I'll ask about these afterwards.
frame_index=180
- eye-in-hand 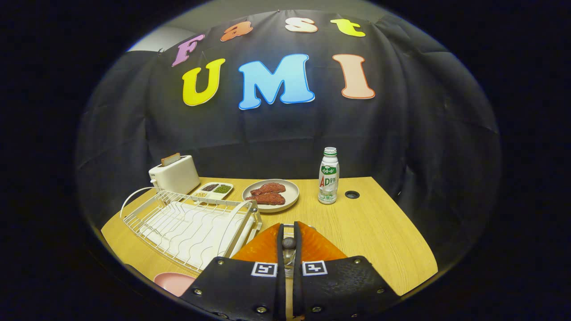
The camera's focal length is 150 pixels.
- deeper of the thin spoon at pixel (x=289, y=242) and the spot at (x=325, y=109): The spot at (x=325, y=109)
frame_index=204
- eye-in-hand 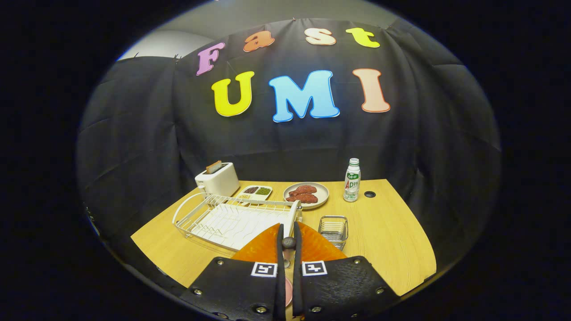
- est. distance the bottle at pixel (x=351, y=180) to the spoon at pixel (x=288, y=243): 45.6cm
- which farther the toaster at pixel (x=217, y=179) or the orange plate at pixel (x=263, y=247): The toaster
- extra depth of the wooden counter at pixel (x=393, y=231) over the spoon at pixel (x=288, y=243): 21.6cm
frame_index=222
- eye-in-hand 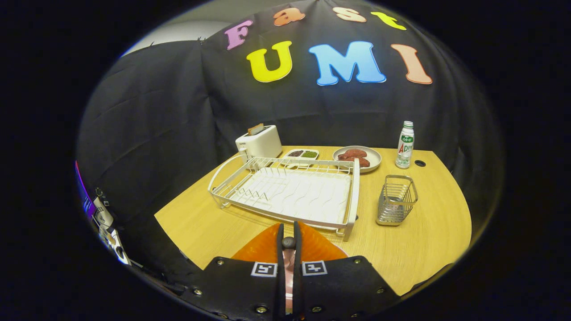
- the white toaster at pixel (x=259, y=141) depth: 55.3cm
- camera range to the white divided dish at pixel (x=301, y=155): 64.8cm
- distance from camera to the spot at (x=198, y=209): 40.3cm
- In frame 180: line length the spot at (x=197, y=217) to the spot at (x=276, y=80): 64.8cm
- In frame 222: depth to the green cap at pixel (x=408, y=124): 34.4cm
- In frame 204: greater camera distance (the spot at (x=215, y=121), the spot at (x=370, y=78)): The spot at (x=215, y=121)
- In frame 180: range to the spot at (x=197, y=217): 34.7cm
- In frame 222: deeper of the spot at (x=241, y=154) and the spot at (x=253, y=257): The spot at (x=241, y=154)
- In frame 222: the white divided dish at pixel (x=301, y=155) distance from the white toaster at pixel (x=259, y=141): 20.4cm
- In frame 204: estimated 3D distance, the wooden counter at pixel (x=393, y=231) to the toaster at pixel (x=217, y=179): 69.3cm
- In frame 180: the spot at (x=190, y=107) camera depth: 57.4cm
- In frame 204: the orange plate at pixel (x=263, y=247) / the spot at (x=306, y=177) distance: 68.4cm
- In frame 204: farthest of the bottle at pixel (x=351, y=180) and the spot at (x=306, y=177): The spot at (x=306, y=177)
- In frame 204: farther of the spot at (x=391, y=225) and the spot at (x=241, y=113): The spot at (x=241, y=113)
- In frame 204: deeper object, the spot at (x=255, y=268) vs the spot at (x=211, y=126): The spot at (x=211, y=126)
